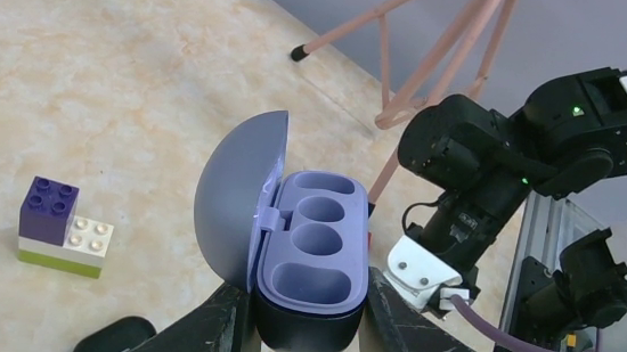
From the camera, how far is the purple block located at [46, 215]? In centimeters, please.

around 35.2 cm

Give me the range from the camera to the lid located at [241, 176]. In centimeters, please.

around 11.8 cm

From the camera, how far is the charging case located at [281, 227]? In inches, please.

around 5.1 in

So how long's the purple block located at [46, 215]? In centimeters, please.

around 4.8 cm

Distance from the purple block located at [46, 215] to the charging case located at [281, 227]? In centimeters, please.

around 28.7 cm

